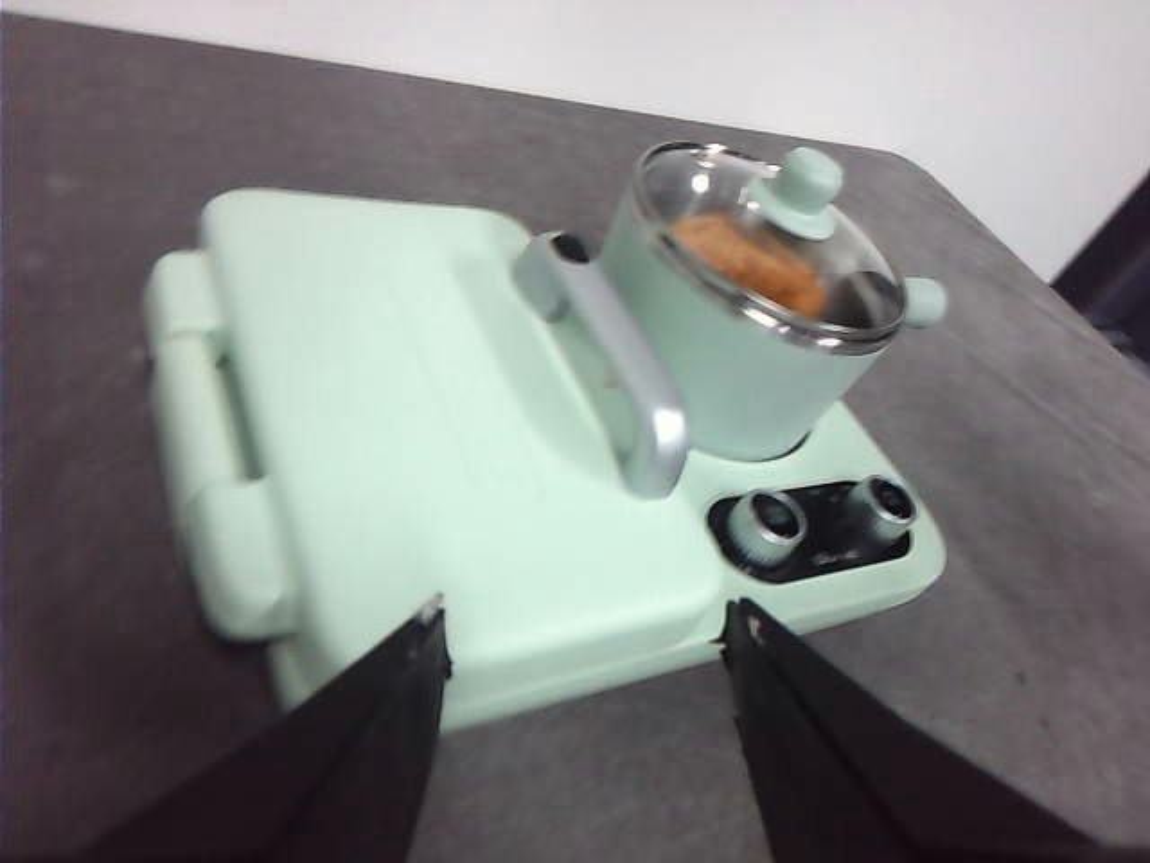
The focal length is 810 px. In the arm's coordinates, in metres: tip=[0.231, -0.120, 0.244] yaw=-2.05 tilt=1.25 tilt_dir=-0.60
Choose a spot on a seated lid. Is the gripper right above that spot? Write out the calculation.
Seated lid: pixel (777, 238)
Where the gripper would land: below the image
Error right in the image ≈ 0.123 m
Error up in the image ≈ 0.314 m
Image right, in the arm's axes = (cos(yaw), sin(yaw)) = (cos(-2.05), sin(-2.05)) = (-0.461, -0.887)
Image up, in the arm's axes = (-sin(yaw), cos(yaw)) = (0.887, -0.461)
Move = error right * image right + error up * image up = 0.123 * (-0.461, -0.887) + 0.314 * (0.887, -0.461) = (0.222, -0.254) m
New position = tip + move = (0.231, -0.120) + (0.222, -0.254) = (0.453, -0.374) m
Distance to move = sqrt(0.222^2 + (-0.254)^2) = 0.337 m
Lined up (within 0.02 m)? 0.337 >= 0.02, so no
